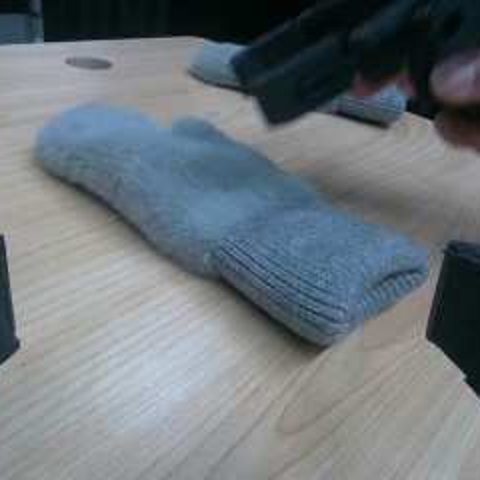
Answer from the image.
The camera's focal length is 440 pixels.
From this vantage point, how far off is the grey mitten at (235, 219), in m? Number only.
0.203
